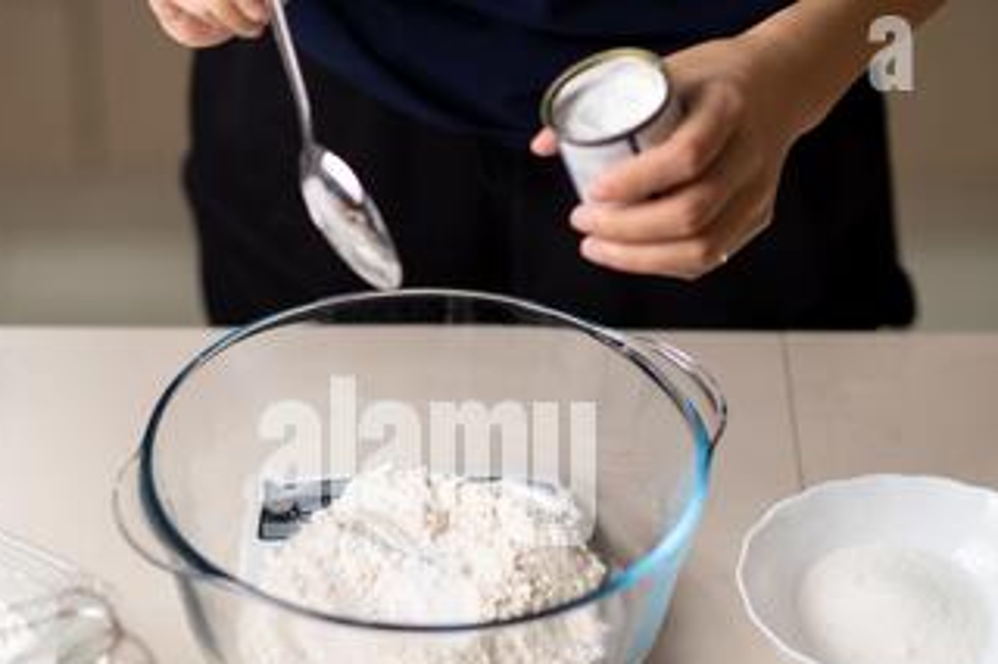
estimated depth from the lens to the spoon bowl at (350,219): 1504 mm
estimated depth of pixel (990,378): 1537 mm
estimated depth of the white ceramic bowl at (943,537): 1421 mm
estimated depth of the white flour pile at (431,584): 1320 mm
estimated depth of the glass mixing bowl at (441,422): 1462 mm
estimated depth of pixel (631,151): 1295 mm
